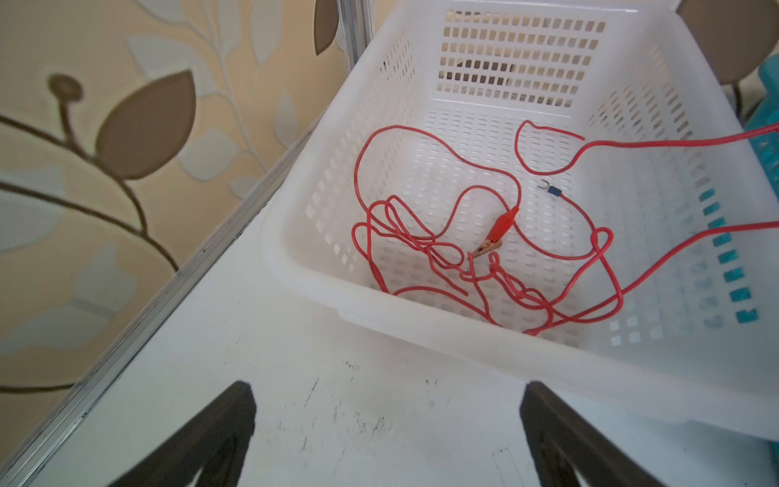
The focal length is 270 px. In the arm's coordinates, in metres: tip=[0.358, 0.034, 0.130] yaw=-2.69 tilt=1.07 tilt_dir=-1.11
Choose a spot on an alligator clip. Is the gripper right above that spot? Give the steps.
Alligator clip: pixel (499, 229)
Where the gripper would land: (389, 422)
Error right in the picture ≈ 0.103 m
Error up in the picture ≈ 0.140 m
Picture right, in the arm's axes = (cos(yaw), sin(yaw)) = (cos(-2.69), sin(-2.69)) = (-0.900, -0.436)
Picture up, in the arm's axes = (-sin(yaw), cos(yaw)) = (0.436, -0.900)
Move = error right × picture right + error up × picture up = 0.103 × (-0.900, -0.436) + 0.140 × (0.436, -0.900) = (-0.032, -0.171) m
New position = tip + move = (0.358, 0.034) + (-0.032, -0.171) = (0.326, -0.137) m
Distance to move = √((-0.032)² + (-0.171)²) = 0.174 m
Lined up (within 0.02 m)? 0.174 ≥ 0.02, so no
